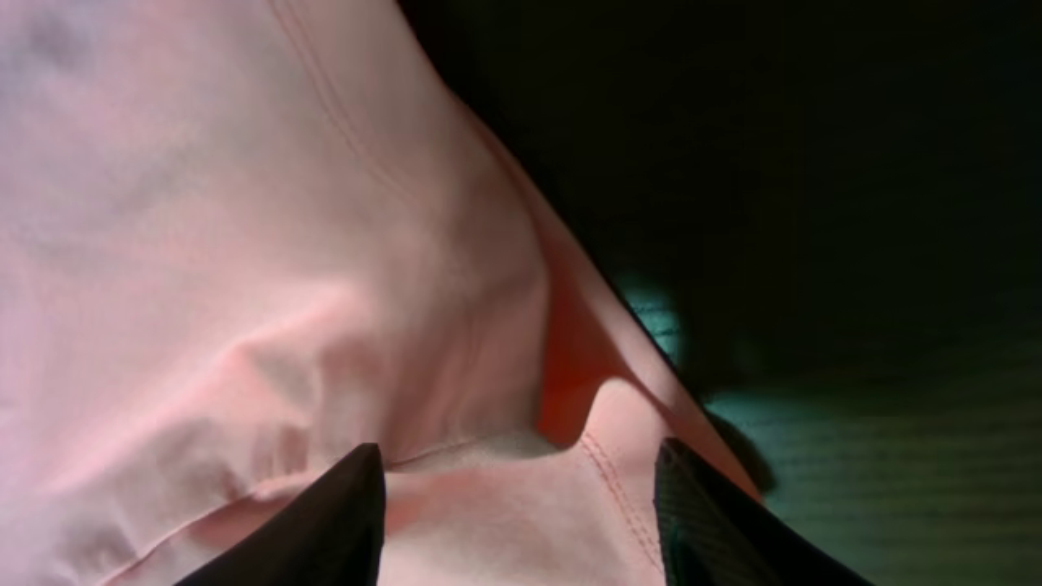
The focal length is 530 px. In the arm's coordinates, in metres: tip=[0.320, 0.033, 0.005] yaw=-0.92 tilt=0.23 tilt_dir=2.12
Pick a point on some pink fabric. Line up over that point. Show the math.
Pink fabric: pixel (302, 285)
Spot straight below the gripper: (528, 445)
Gap right in the image ≈ -0.045 m
Gap up in the image ≈ 0.030 m
Image right, in the arm's axes = (cos(yaw), sin(yaw)) = (cos(-0.92), sin(-0.92)) = (0.606, -0.796)
Image up, in the arm's axes = (-sin(yaw), cos(yaw)) = (0.796, 0.606)
Move = gap right × image right + gap up × image up = -0.045 × (0.606, -0.796) + 0.030 × (0.796, 0.606) = (-0.003, 0.054) m
Target = tip + move = (0.320, 0.033) + (-0.003, 0.054) = (0.317, 0.087) m
Length of the move = √((-0.003)² + 0.054²) = 0.054 m
Lined up already (within 0.02 m)? 0.054 ≥ 0.02, so no
